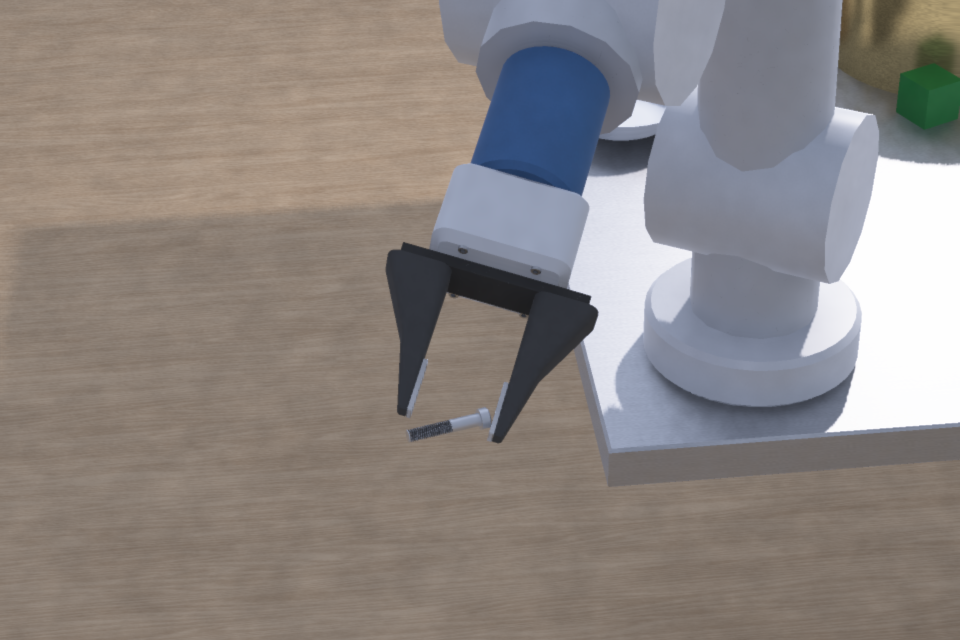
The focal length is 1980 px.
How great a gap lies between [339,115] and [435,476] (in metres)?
0.915

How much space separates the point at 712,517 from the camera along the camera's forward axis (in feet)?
7.413

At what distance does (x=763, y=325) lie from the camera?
124.0 cm

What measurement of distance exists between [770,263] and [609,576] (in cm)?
102.3

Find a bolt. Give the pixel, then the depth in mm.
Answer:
(451, 425), 853 mm

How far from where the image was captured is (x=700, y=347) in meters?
1.239

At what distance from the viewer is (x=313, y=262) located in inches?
107.22

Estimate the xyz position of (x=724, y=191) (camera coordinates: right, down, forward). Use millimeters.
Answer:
(147, -77, 1185)

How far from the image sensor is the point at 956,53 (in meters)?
1.554

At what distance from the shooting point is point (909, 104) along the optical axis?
5.073ft

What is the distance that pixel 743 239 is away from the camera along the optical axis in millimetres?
1196

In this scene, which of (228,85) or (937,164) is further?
(228,85)

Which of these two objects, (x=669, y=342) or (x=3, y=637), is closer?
(x=669, y=342)

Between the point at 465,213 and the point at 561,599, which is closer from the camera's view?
the point at 465,213

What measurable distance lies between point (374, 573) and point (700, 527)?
0.375 m

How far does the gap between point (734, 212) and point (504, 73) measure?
0.909ft

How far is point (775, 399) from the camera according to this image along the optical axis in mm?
1237

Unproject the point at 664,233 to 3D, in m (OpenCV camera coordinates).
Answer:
(0.114, -0.054, 1.224)
